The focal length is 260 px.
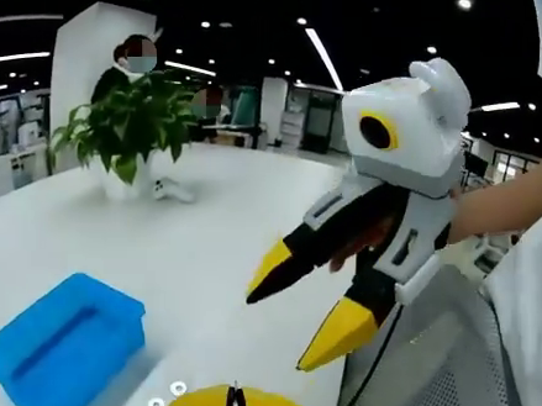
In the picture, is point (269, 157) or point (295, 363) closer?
point (295, 363)

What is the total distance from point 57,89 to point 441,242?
3.843 metres

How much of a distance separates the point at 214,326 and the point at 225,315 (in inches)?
0.98

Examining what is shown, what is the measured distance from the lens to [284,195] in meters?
0.812

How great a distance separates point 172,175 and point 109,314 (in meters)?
0.679

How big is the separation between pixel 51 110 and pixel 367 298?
3920 millimetres

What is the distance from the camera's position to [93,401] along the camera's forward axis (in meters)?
0.146

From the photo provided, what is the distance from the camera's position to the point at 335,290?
390 mm

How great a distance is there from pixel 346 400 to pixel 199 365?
164mm

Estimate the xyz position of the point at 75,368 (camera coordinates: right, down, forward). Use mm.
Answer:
(-199, 161, 170)

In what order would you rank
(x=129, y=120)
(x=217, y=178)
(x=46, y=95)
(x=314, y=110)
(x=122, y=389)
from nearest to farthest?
(x=122, y=389) → (x=129, y=120) → (x=217, y=178) → (x=46, y=95) → (x=314, y=110)

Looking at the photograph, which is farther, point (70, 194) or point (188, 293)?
point (70, 194)

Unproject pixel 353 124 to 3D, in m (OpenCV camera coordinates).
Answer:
(0.051, -0.050, 0.151)

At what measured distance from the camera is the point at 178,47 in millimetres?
4410

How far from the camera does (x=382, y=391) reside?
20.8 cm

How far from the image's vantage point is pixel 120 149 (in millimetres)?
525

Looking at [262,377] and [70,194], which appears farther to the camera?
[70,194]

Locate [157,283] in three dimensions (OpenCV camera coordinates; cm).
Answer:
(-16.3, 11.2, 33.6)

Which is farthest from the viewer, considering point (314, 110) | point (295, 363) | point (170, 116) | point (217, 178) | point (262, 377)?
point (314, 110)

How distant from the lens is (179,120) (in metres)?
0.590

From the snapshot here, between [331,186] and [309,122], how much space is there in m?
5.052

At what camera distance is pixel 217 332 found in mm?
272

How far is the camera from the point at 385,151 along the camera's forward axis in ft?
0.474
